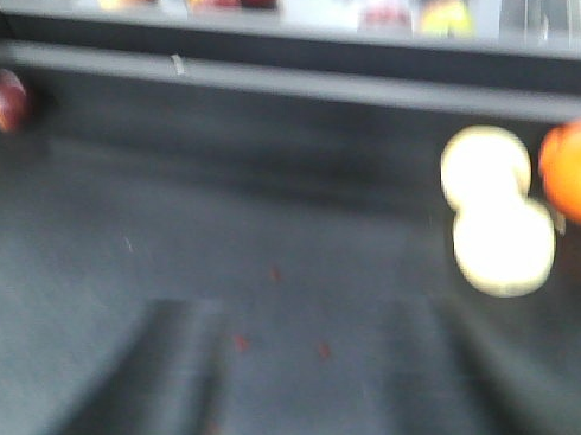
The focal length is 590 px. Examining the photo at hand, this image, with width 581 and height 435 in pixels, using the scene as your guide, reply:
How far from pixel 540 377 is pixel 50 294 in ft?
1.473

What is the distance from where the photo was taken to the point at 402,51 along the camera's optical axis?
0.705 metres

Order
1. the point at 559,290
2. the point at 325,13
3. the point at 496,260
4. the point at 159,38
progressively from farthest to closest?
the point at 325,13, the point at 159,38, the point at 559,290, the point at 496,260

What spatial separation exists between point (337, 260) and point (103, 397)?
49.7 cm

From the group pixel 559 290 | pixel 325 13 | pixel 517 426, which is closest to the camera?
pixel 517 426

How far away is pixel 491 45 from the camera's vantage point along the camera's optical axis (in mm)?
664

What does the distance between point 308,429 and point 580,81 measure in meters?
0.496

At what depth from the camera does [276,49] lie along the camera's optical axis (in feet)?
2.478

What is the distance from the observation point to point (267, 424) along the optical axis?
477 millimetres

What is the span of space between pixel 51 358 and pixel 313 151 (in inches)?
13.65

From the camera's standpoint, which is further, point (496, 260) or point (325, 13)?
point (325, 13)

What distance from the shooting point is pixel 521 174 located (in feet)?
1.782

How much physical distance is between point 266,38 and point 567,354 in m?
0.504

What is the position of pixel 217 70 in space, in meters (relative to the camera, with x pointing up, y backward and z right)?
(0.177, -0.693, -0.088)

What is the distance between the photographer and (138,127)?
74.3 cm

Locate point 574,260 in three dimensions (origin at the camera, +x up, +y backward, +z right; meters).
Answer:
(-0.039, -0.547, 0.264)

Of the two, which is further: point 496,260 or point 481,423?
point 496,260

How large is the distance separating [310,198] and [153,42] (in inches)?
13.85

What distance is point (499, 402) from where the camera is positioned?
0.085 m

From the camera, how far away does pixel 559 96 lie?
0.686m

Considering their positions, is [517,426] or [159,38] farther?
[159,38]

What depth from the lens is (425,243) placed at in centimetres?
57.8

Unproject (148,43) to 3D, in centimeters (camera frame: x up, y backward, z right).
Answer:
(24.3, -80.6, -19.8)
